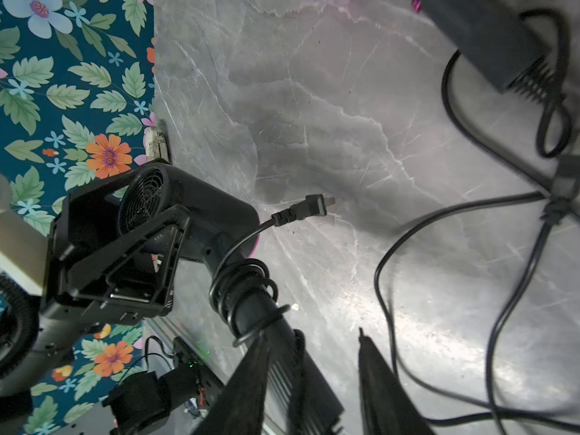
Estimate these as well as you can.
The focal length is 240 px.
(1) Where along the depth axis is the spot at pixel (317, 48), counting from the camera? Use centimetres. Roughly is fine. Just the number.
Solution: 28
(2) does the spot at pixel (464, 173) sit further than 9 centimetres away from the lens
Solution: Yes
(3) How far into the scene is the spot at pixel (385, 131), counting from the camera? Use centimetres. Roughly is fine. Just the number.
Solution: 24
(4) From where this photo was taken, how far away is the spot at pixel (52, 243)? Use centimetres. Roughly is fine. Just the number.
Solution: 20
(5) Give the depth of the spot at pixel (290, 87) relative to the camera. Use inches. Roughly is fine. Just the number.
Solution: 12
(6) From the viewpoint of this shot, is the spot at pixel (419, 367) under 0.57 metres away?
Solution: Yes
